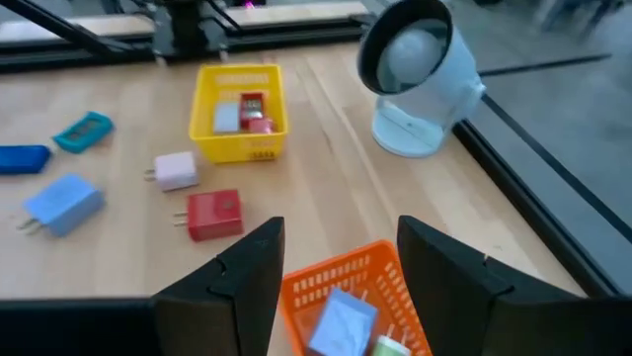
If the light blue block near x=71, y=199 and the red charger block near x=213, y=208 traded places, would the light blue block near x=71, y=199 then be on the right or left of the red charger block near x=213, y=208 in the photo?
right
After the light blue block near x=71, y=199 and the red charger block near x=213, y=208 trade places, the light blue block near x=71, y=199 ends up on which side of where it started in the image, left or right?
right
